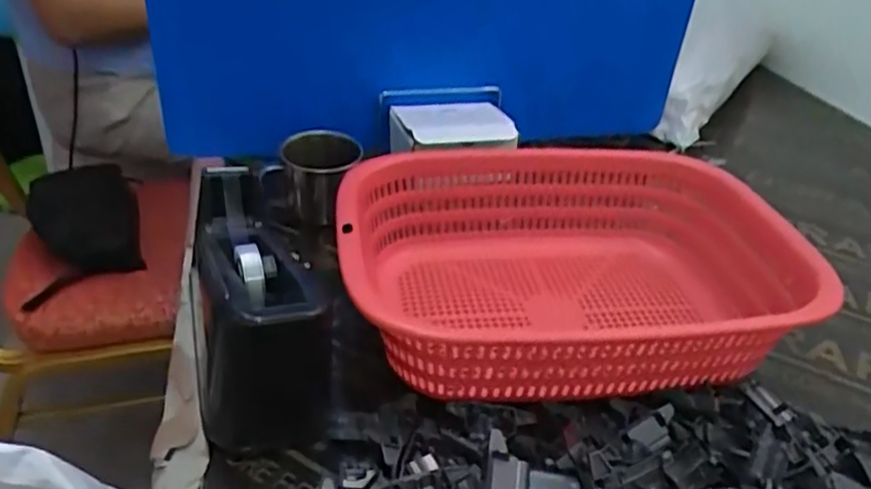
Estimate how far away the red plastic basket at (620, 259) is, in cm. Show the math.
Edge pixels: (341, 275), (838, 275)
True size ~ 39.5 cm
Size in the image = 838 - 341 = 497 px
Focal length ~ 690 px
Depth = focal length * true size / size in the image = 690 * 39.5 / 497 = 54.8 cm
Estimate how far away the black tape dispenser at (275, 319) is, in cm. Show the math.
Edge pixels: (248, 167), (256, 451)
True size ~ 19.9 cm
Size in the image = sqrt((256 - 248)**2 + (451 - 167)**2) = 284 px
Depth = focal length * true size / size in the image = 690 * 19.9 / 284 = 48.3 cm
